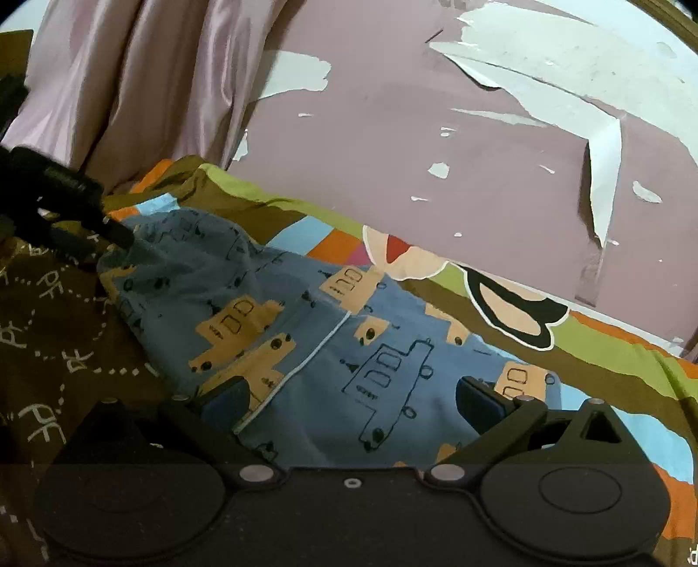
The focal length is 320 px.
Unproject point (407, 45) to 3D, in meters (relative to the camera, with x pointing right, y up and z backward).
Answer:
(0.079, 0.375, -0.364)

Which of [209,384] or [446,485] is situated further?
[209,384]

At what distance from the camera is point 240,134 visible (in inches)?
19.45

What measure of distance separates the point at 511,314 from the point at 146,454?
368mm

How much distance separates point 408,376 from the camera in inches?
8.31

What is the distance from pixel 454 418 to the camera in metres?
0.186

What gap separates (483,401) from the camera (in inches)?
4.22

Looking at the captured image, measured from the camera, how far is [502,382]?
21.6cm

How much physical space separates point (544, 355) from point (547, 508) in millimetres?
300

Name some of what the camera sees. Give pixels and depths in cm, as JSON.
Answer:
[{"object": "pink curtain", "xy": [130, 87], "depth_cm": 32.9}]

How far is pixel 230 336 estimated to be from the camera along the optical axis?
219 millimetres

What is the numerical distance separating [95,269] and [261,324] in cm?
17.3

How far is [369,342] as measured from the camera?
0.749 feet

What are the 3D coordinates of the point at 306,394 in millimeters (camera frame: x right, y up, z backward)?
(-28, -55, -184)

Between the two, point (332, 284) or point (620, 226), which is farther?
point (620, 226)

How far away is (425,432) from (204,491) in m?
0.151

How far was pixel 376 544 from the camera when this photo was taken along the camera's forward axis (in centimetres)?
3.9

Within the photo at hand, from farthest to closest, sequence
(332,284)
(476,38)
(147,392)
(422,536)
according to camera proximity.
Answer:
(476,38) > (332,284) > (147,392) > (422,536)
